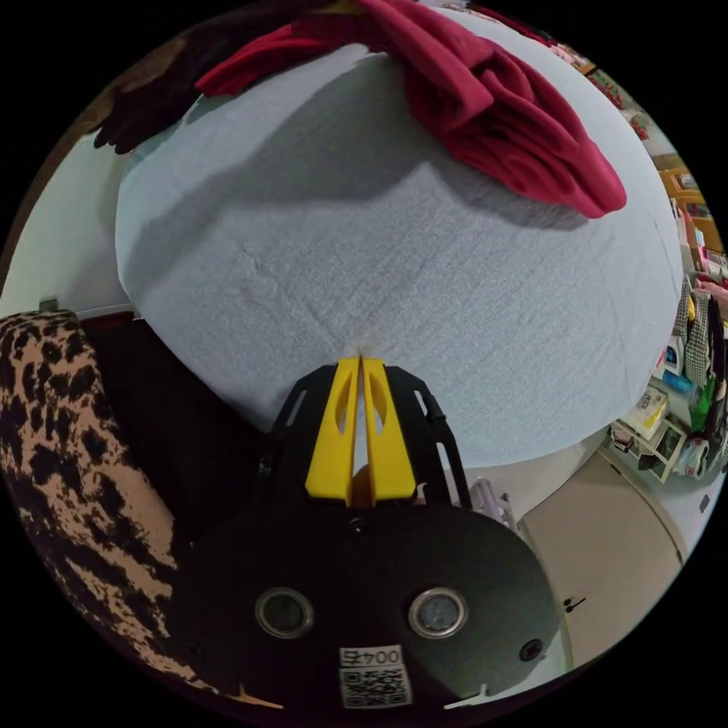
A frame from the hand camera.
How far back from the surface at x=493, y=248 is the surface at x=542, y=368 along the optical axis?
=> about 3.6 cm
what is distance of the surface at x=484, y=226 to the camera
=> about 17.5 cm
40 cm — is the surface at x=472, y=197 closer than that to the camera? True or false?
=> true
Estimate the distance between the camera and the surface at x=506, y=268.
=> about 18.7 cm
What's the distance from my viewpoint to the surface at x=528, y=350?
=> about 21.3 cm
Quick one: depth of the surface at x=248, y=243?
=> about 20.0 cm
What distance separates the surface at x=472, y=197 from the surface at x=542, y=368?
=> about 22.7 cm
